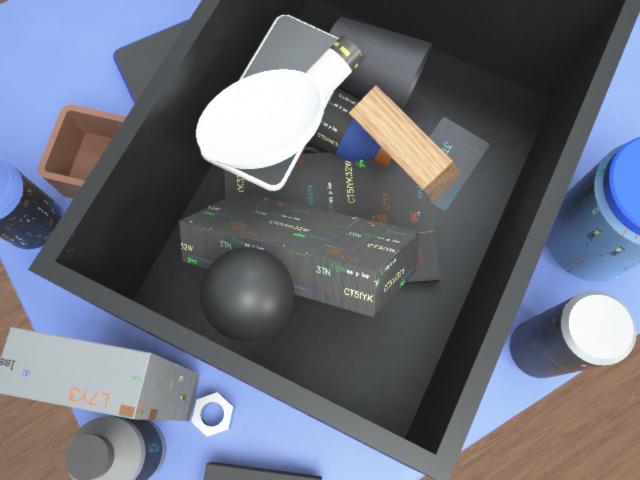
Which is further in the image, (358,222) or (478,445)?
(478,445)

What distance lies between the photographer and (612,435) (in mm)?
1342

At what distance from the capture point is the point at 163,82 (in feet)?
1.486

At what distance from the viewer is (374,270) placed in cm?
42.6

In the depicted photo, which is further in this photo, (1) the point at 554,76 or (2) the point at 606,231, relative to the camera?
(1) the point at 554,76

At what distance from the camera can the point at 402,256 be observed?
465 millimetres

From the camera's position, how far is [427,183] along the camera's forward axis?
481mm

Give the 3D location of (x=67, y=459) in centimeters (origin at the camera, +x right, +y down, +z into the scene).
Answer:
(-17.4, 15.1, 43.1)

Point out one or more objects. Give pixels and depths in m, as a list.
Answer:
- nut [201, 408]: 0.536 m
- ball [247, 294]: 0.413 m

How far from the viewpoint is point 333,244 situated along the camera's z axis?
46.4 centimetres

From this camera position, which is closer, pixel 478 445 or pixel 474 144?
pixel 474 144

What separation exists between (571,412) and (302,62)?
1.126m

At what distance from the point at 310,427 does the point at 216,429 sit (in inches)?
3.20

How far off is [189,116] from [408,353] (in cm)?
28.0

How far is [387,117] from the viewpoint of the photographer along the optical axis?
499 millimetres

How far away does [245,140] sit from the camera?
1.621 feet

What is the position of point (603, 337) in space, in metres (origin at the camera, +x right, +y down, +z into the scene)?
(0.198, 0.068, 0.436)

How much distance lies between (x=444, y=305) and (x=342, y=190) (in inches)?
5.62
